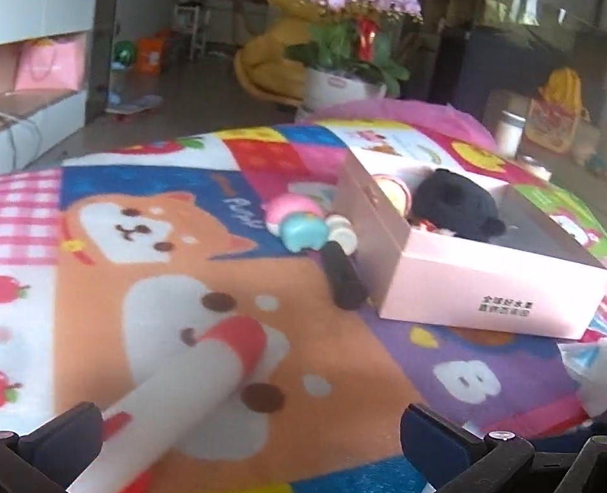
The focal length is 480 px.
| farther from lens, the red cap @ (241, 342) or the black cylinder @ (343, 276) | the black cylinder |
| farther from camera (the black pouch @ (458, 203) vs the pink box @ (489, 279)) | the black pouch |
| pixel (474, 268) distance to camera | 309 mm |
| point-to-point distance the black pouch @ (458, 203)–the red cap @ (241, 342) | 284 mm |
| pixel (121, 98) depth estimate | 2798 mm |
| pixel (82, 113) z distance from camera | 2197 mm |
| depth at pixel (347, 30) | 1337 mm |
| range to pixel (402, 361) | 286 mm |
